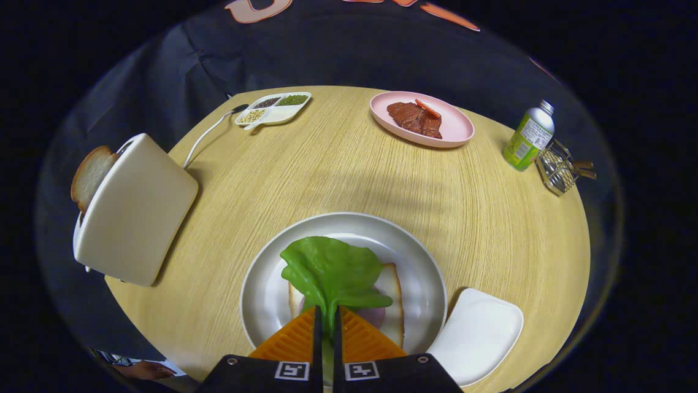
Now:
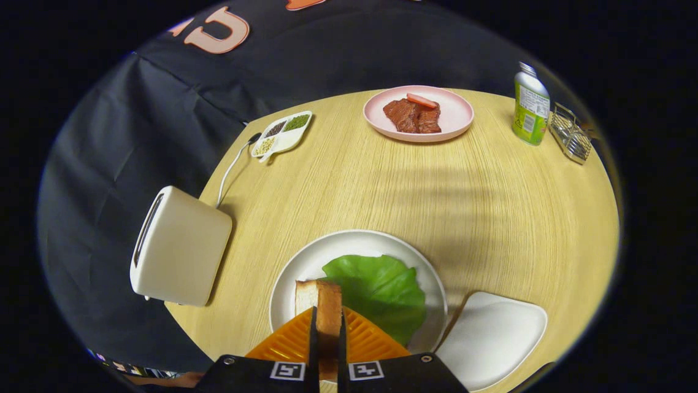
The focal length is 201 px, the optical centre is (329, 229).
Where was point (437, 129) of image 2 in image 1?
[439, 136]
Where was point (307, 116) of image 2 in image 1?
[305, 97]
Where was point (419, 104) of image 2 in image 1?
[427, 111]
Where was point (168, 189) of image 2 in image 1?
[139, 137]
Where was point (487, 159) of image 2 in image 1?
[478, 173]
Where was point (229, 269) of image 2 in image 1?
[186, 243]
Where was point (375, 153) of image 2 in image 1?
[374, 144]
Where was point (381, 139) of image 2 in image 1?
[381, 132]
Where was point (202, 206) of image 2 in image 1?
[171, 162]
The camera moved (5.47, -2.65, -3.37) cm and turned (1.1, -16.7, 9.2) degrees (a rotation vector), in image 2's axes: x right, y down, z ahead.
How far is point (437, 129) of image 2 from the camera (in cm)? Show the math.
In image 1: (439, 136)
Lens distortion: too large to triangulate
Estimated depth ≈ 24.7 cm
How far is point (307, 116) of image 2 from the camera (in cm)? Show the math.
In image 1: (305, 97)
Lens distortion: too large to triangulate
Estimated depth ≈ 42.1 cm
